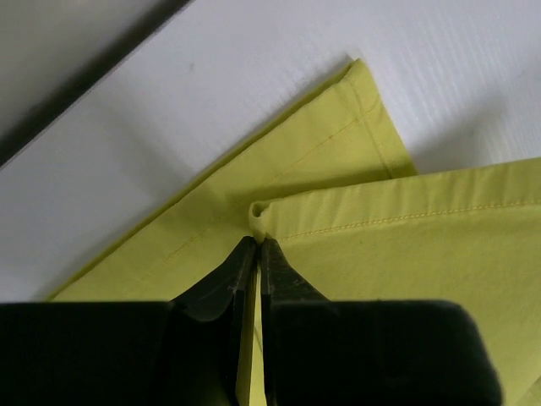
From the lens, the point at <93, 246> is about 5.8 in away.
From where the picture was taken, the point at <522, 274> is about 6.4 in away.
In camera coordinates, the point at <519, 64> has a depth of 6.4 in.
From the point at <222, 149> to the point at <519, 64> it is 6.0 in.
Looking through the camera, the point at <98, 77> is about 5.1 in away.
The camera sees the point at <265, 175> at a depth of 5.9 in.
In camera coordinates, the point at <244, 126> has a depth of 5.6 in.
